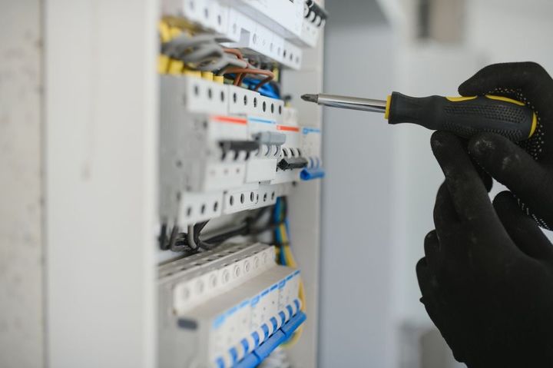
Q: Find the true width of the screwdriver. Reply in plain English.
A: Side to side, the width of the screwdriver is about 0.027 m.
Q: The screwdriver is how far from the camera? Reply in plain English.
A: Relative to the camera, the screwdriver sits at a depth of 0.606 m.
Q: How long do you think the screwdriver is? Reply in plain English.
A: The longest visible dimension of the screwdriver is 0.195 m.
